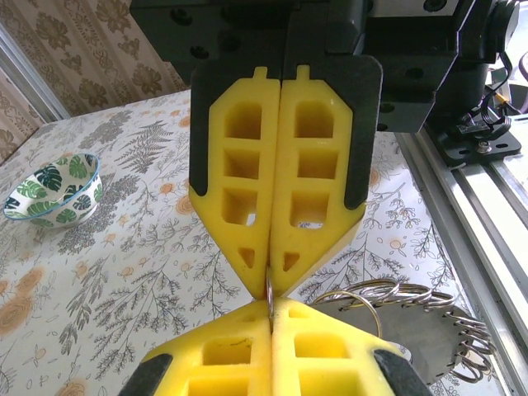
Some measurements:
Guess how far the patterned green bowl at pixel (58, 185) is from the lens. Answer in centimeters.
45.1 cm

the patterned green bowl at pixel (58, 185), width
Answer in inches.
4.7 in

